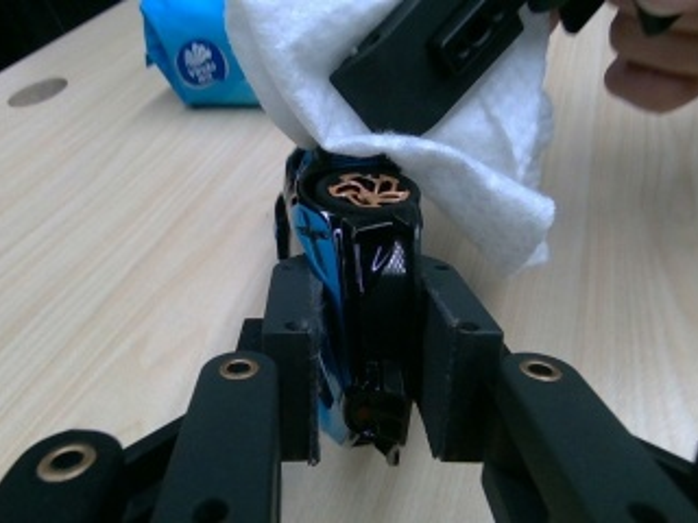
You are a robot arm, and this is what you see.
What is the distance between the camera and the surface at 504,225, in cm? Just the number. 10.4
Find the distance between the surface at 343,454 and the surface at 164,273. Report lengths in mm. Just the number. 116
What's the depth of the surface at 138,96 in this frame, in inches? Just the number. 13.3
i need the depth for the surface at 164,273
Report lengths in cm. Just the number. 20.8
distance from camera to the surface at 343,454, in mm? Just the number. 146
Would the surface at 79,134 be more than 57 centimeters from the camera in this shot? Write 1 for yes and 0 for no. 0
